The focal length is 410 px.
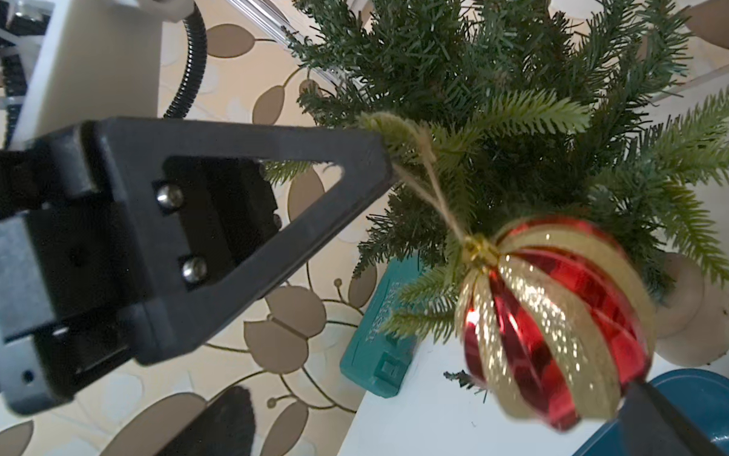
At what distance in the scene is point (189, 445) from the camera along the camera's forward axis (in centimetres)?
8.9

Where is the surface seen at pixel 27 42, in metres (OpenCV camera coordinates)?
(-0.115, -0.061, 0.155)

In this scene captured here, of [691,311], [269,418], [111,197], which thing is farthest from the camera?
[269,418]

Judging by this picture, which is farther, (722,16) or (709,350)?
(722,16)

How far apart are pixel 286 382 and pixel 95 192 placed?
0.797 metres

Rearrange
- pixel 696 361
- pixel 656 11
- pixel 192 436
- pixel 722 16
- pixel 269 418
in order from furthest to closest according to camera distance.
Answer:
1. pixel 269 418
2. pixel 722 16
3. pixel 696 361
4. pixel 656 11
5. pixel 192 436

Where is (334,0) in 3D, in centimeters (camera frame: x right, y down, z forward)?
(-1.6, -12.0, 22.3)

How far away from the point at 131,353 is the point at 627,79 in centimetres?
27.2

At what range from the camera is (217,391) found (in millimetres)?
829

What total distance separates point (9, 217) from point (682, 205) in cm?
25.4

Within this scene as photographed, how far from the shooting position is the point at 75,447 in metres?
0.756

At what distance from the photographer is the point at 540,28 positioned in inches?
8.90

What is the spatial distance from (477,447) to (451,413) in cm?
7.4

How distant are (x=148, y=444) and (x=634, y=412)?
86.0 cm

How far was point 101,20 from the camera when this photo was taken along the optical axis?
15.8cm

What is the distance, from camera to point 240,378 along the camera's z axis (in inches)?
33.18

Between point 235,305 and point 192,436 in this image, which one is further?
point 235,305

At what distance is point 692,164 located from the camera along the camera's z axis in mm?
181

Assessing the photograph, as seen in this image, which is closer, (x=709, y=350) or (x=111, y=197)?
(x=111, y=197)

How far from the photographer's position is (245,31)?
902 millimetres

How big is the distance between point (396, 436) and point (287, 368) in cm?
29.4

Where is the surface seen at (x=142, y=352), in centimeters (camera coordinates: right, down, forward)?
(-6.6, 3.5, 14.3)

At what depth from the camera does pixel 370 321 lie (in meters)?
0.850
